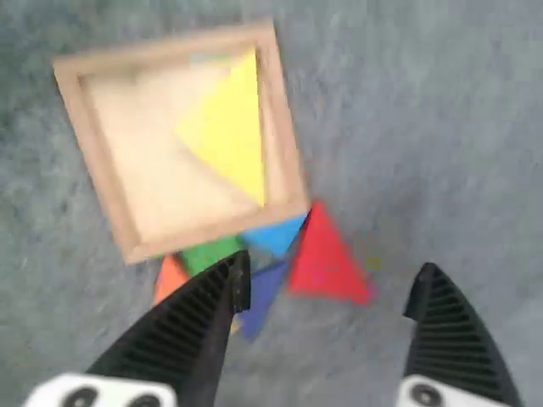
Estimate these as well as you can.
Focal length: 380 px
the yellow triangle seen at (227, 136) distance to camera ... 23.4 cm
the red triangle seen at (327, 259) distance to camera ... 27.3 cm
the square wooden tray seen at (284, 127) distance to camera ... 24.2 cm
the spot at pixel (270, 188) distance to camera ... 24.8 cm
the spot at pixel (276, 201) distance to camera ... 25.2 cm
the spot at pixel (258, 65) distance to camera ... 23.3 cm
